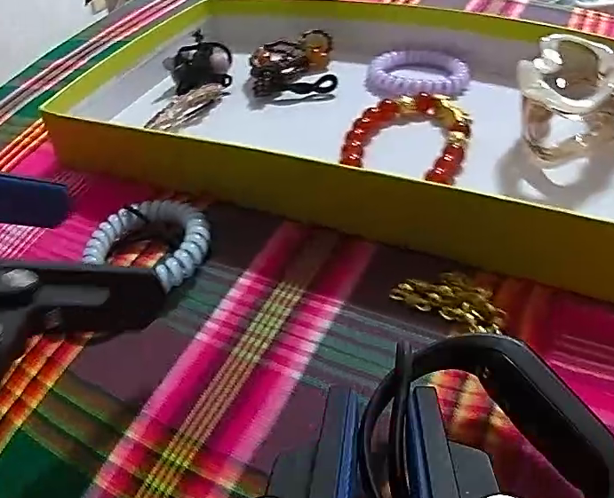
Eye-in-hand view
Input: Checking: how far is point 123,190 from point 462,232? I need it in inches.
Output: 6.1 in.
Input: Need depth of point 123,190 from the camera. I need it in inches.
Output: 9.5 in.
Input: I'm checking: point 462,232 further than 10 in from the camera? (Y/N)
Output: N.
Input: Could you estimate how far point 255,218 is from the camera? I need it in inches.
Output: 8.5 in.
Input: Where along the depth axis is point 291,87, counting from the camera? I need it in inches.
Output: 10.7 in.
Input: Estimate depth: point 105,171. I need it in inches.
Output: 9.9 in.
